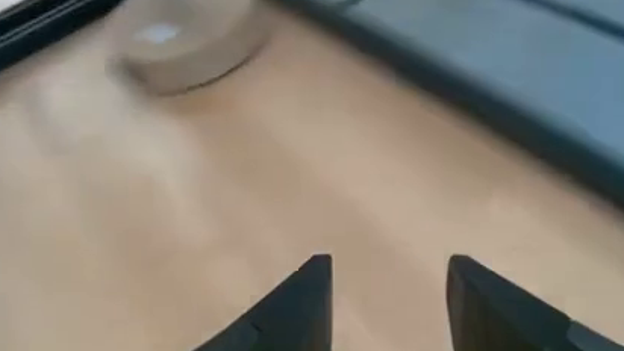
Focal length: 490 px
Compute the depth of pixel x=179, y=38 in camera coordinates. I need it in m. 0.422
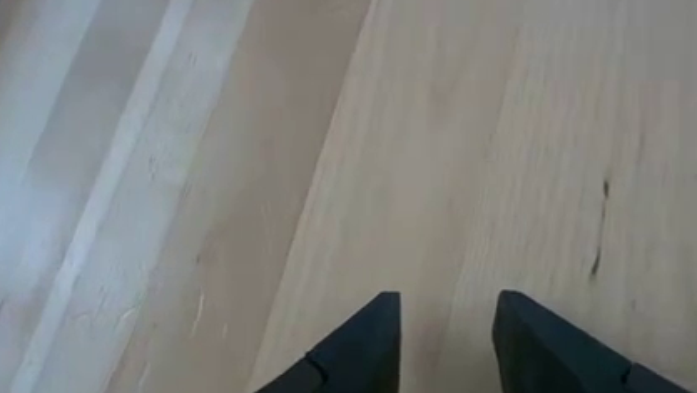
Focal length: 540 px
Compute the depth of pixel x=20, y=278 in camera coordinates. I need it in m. 0.191
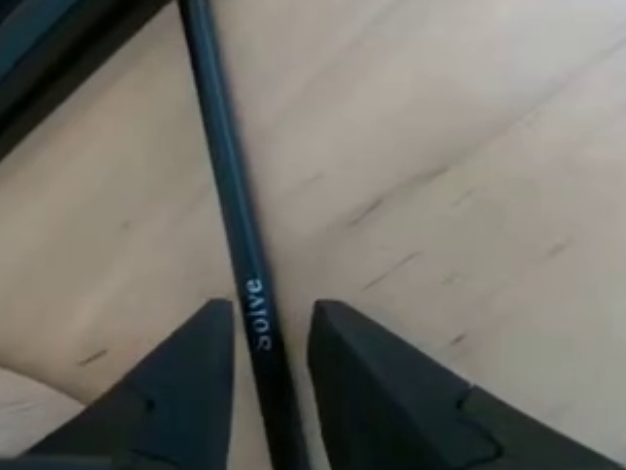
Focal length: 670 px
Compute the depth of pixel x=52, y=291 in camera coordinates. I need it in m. 0.105
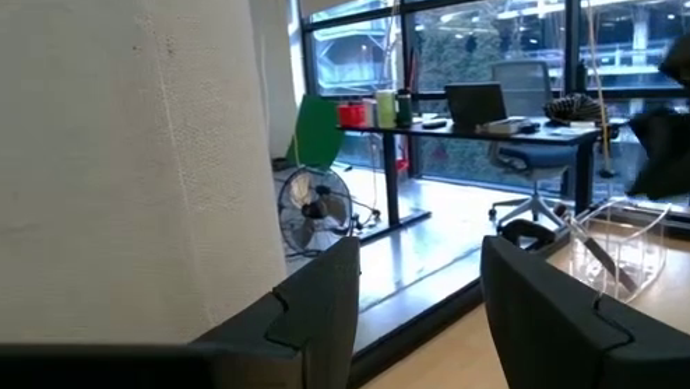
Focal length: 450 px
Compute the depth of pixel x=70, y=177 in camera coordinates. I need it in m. 0.094
